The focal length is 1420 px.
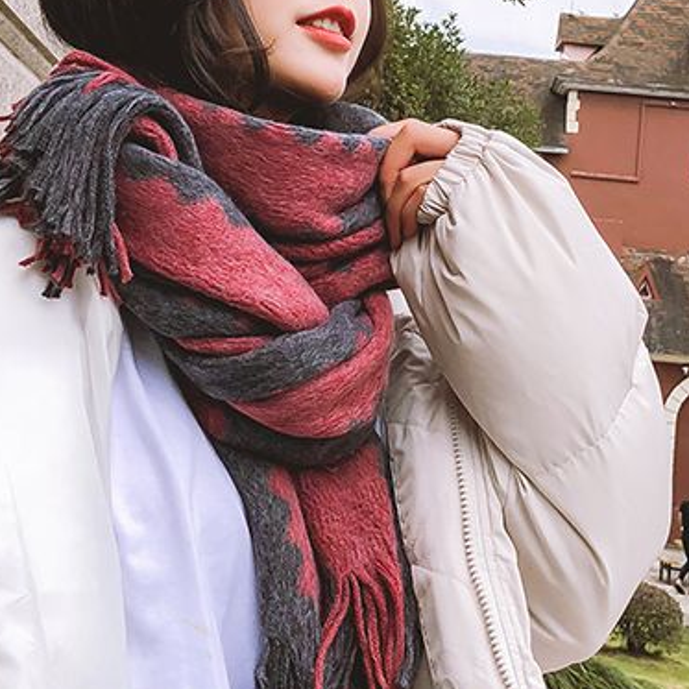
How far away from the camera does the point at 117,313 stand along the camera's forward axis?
1.51 metres

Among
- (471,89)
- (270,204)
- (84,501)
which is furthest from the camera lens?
(471,89)

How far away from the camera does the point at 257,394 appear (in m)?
1.45

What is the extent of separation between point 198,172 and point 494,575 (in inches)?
21.3

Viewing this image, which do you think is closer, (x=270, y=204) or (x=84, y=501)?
(x=84, y=501)

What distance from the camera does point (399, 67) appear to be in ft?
58.8

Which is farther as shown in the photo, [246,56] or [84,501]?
[246,56]

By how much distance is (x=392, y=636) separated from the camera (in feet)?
5.12

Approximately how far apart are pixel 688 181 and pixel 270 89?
32.3 m

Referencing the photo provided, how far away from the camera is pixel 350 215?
1603 mm

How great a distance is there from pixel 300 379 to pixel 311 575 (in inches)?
8.5

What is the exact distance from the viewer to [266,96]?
68.2 inches

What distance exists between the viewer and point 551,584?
1.60 meters

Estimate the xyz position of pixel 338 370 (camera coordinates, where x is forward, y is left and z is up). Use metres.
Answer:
(1.48, 0.01, -0.03)

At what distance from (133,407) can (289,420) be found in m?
0.18

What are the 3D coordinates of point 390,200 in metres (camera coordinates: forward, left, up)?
(1.63, -0.05, 0.17)

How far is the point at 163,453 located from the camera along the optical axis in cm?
152

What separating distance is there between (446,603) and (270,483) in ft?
0.76

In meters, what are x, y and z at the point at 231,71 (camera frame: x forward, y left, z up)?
(1.68, 0.14, 0.33)

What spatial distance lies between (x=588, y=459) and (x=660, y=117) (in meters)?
32.5

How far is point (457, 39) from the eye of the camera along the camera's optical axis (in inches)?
971

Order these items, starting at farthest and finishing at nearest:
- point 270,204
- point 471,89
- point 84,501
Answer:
point 471,89 > point 270,204 > point 84,501
